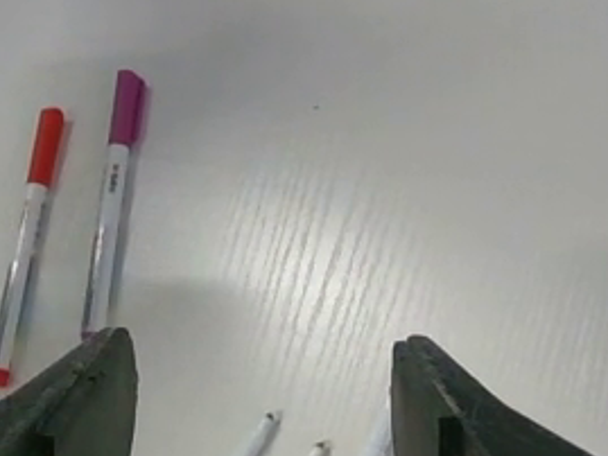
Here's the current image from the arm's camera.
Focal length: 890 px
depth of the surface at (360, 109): 386 mm
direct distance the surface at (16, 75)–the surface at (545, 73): 280 mm
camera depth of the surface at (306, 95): 400 mm
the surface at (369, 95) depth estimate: 387 mm
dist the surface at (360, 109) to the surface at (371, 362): 113 mm
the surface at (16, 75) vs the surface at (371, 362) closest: the surface at (371, 362)
